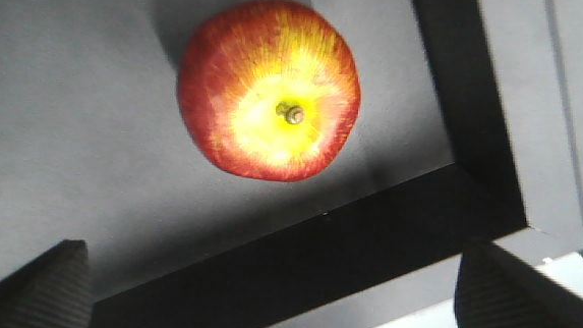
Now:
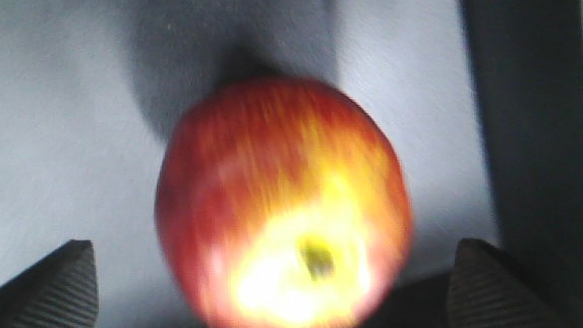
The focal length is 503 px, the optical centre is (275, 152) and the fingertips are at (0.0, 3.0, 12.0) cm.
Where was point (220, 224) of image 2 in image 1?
[222, 82]
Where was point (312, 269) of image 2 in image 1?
[288, 115]
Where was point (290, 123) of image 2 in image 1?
[268, 14]
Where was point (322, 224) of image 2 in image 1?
[293, 80]
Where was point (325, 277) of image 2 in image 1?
[297, 122]
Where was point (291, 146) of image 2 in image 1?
[269, 28]
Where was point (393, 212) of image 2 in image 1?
[344, 77]
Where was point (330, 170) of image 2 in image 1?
[297, 43]
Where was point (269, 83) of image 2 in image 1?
[255, 0]
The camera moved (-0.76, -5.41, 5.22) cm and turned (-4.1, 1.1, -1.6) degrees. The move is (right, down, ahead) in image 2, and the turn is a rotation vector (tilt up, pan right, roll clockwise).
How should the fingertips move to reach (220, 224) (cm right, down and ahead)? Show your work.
Match in image 1: (222, 82)
Lens distortion: small
With the camera's turn undone = (222, 82) rotated by (4.1, -1.1, 1.6) degrees = (214, 43)
Disparity in y = 43 - 224 = -181 px
Pixels from centre = 43 - 152 = -109 px
Depth = (focal length * move down - pixels from centre * move ahead) / disparity = (503 * (-5.41) - (-109) * 5.22) / (-181) = (-2721.23 - (-568.98)) / (-181) = -2152.25 / (-181) = 11.9 cm
Right of the camera = (x - centre x) * depth / focal length = (220 - 275) * 11.9 / 503 = -1.3 cm
Down from the camera = (y - centre y) * depth / focal length = (224 - 152) * 11.9 / 503 = 1.7 cm
From the fingertips = (right, down, depth) - fingertips = (-1.3, 1.7, 11.9) - (0.0, 3.0, 12.0) = (-1.3, -1.3, -0.1) cm
Between the fingers? maybe
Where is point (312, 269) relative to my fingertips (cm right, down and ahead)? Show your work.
Match in image 1: (288, 115)
Lens distortion: small
With the camera's turn undone = (288, 115) rotated by (4.1, -1.1, 1.6) degrees = (280, 79)
Disparity in y = 79 - 269 = -190 px
Pixels from centre = 79 - 152 = -73 px
Depth = (focal length * move down - pixels from centre * move ahead) / disparity = (503 * (-5.41) - (-73) * 5.22) / (-190) = (-2721.23 - (-381.06)) / (-190) = -2340.17 / (-190) = 12.3 cm
Right of the camera = (x - centre x) * depth / focal length = (312 - 275) * 12.3 / 503 = 0.9 cm
Down from the camera = (y - centre y) * depth / focal length = (269 - 152) * 12.3 / 503 = 2.9 cm
From the fingertips = (right, down, depth) - fingertips = (0.9, 2.9, 12.3) - (0.0, 3.0, 12.0) = (0.9, -0.1, 0.3) cm
Between the fingers? yes
